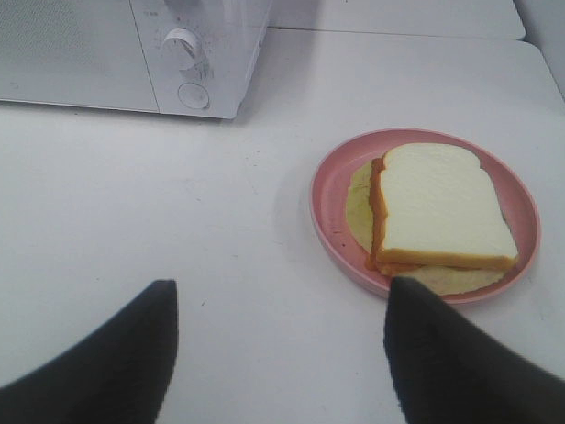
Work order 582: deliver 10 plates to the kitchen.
**How much distance separates the camera from the sandwich located at (442, 215)?**
392 millimetres

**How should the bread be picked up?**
Grip it gently by opposite sides so the soft slice isn't squashed.

**Which one's nearer, the round pink plate located at (525, 206) or the point at (14, 362)?**
the point at (14, 362)

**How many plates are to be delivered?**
The work order calls for 10 plates.

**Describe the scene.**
A sandwich made with white bread sits on a round pink plate on a pale surface. A grey object with two round knobs stands at the upper left. Two dark gripper fingers reach in from the bottom edge.

**Looking at this photo, what's the depth of the point at (133, 342)?**
88 millimetres

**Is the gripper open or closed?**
It is open.

